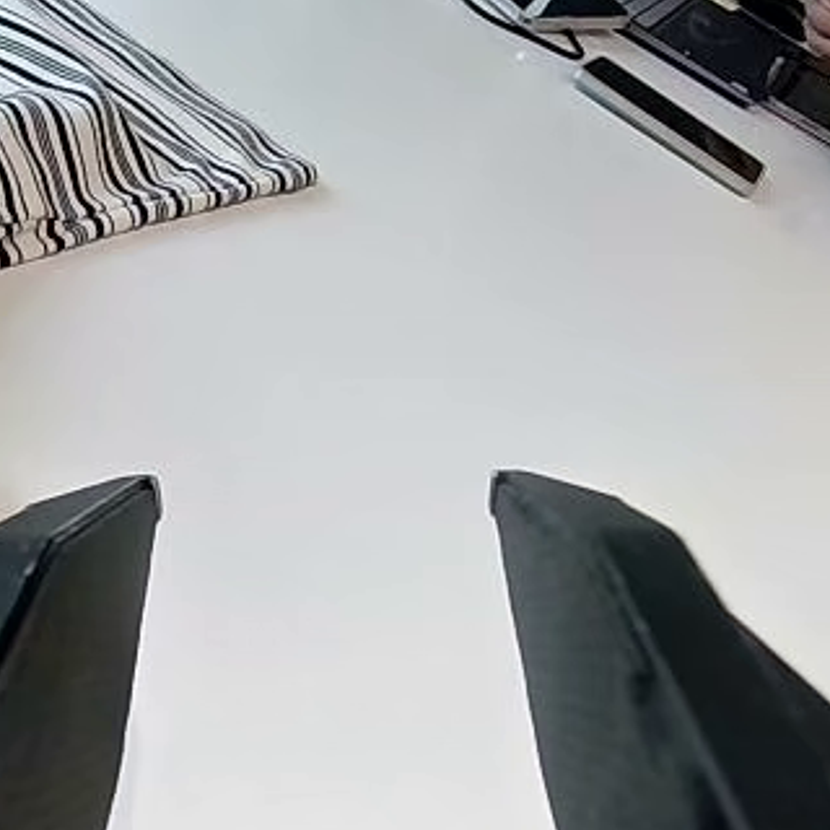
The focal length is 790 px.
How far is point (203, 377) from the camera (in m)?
0.258
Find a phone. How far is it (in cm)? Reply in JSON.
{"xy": [626, 94], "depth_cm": 56.2}
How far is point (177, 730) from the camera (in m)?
0.182
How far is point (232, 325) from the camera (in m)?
0.277
